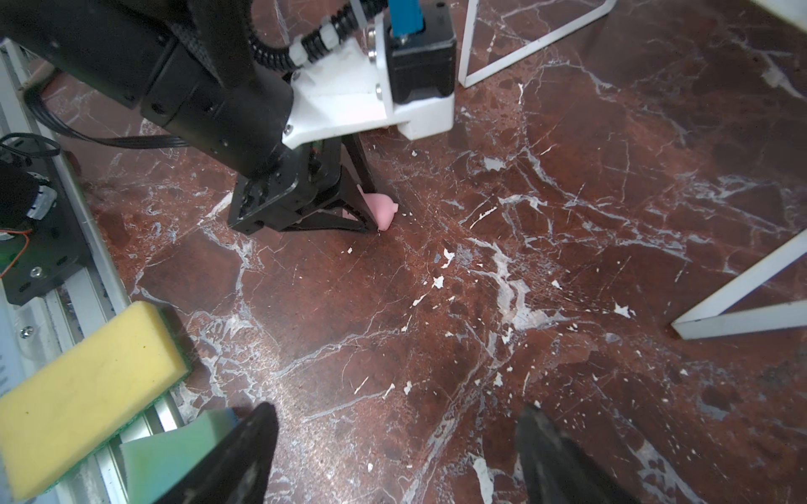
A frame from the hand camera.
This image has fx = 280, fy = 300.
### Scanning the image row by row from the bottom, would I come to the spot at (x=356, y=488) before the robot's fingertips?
yes

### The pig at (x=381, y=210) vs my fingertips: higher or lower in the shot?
higher

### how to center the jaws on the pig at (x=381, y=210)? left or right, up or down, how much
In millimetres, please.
8 millimetres left / 8 millimetres up

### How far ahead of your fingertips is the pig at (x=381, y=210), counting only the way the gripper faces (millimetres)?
174 millimetres

